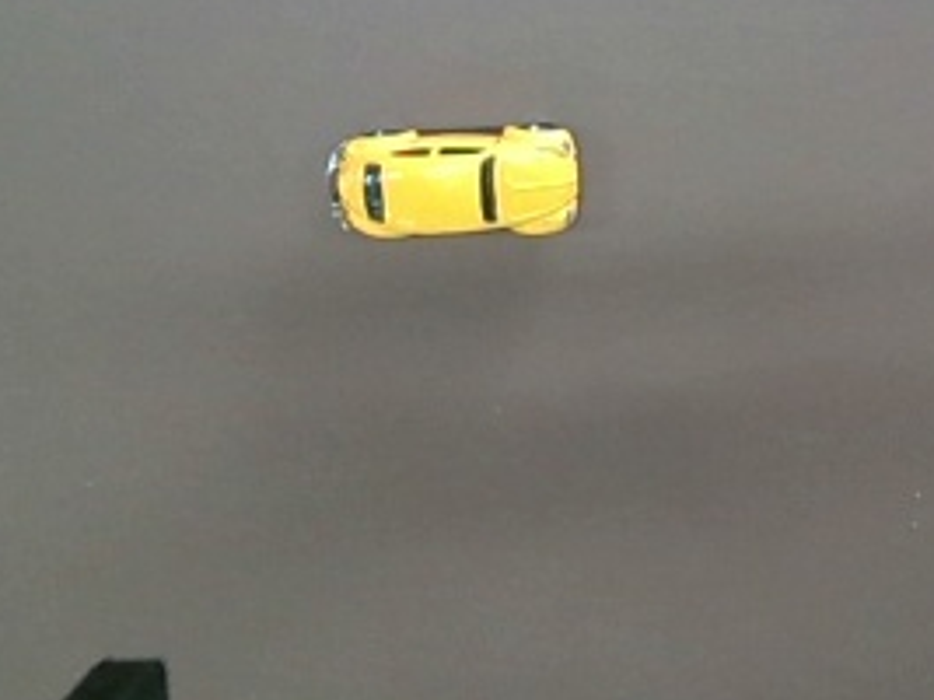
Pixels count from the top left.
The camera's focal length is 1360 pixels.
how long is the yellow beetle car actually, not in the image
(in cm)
roughly 10.9 centimeters
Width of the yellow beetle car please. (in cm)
roughly 4.5 centimeters
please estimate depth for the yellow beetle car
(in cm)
roughly 58.5 centimeters
